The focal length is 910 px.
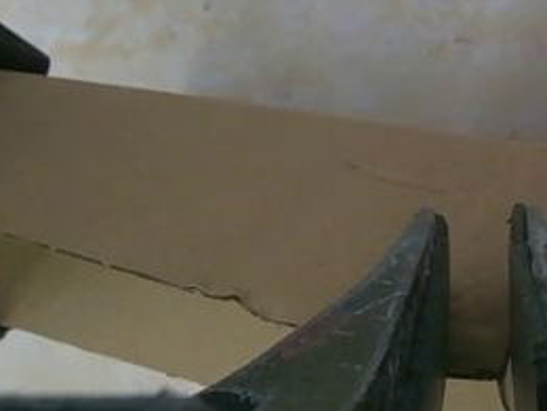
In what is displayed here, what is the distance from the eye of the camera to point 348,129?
0.657ft

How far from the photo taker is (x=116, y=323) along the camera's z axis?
0.22 meters

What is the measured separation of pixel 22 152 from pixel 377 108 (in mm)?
212

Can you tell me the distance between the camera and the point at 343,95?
41.4cm

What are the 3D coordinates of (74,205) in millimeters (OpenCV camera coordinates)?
(-38, -1, 199)

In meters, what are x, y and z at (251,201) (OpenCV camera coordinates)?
(-0.004, -0.001, 0.186)

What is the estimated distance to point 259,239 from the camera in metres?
0.18

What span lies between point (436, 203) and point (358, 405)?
0.332 ft

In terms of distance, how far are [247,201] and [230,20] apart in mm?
279

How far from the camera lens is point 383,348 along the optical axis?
0.09 m

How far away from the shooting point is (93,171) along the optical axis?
0.21 meters

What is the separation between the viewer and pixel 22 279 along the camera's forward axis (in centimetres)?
23.1

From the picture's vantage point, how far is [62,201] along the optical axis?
0.659 feet

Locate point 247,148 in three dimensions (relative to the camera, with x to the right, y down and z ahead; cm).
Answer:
(-0.5, -1.2, 20.3)

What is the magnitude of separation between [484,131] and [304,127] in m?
0.19

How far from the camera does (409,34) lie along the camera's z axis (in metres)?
0.40

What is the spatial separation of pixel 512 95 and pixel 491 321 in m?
0.24

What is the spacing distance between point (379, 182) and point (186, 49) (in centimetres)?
29.8
